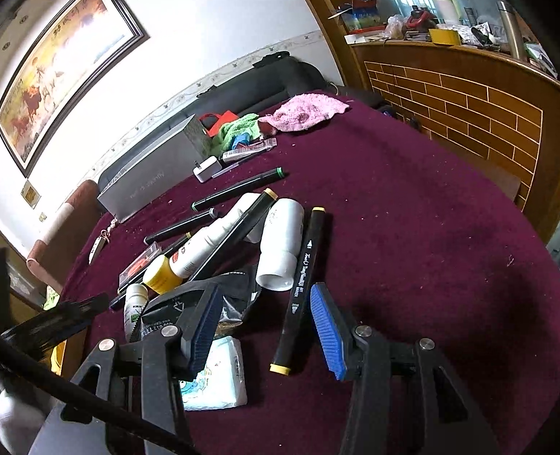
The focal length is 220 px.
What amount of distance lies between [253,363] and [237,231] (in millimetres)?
116

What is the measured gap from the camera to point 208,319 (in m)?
0.087

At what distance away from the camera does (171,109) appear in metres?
1.341

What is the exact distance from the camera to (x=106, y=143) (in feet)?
4.312

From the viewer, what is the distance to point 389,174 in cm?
21.4

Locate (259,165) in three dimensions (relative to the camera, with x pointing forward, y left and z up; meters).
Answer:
(0.347, 0.032, 0.100)

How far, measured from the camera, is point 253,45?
1192mm

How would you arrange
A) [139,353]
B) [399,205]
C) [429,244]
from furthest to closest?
[399,205], [429,244], [139,353]

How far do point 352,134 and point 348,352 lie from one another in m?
0.306

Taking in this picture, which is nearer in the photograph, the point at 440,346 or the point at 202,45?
the point at 440,346

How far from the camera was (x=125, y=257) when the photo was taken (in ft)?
1.105

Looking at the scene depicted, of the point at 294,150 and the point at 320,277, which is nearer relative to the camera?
the point at 320,277

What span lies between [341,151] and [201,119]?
1258 millimetres

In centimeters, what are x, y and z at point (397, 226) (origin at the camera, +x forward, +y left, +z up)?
(17.1, -10.0, 0.1)

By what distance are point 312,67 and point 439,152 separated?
4.601 ft

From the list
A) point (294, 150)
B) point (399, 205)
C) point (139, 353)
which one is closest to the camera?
point (139, 353)

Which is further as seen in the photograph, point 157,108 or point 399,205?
point 157,108

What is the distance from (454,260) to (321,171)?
0.608 ft

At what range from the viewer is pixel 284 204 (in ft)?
0.649

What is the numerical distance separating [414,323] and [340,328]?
0.079 m

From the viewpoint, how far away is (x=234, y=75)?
4.281 feet

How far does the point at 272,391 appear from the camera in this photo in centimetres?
12.0

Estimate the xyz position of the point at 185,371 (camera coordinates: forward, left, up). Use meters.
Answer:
(0.058, 0.031, -0.048)
